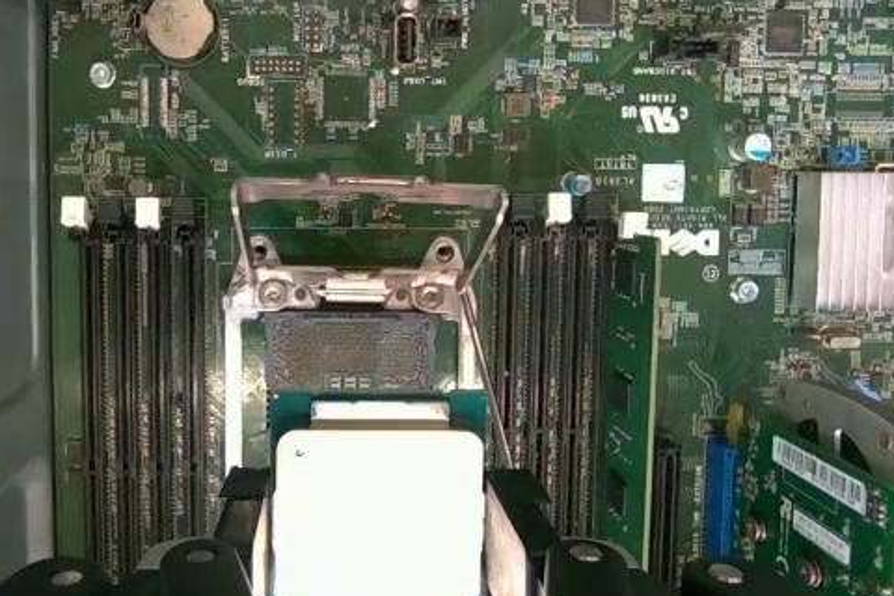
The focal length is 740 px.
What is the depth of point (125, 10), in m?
0.22
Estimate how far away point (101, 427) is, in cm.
22.3
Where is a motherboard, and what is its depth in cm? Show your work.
Location: (609, 131)
Endpoints: (51, 250), (837, 258)
Size in the image = sqrt((837 - 51)^2 + (258 - 250)^2) = 786 px
Physical size: about 23.3 cm
Distance from the camera = focal length * physical size / size in the image = 740 * 23.3 / 786 = 21.9 cm
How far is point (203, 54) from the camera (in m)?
0.22
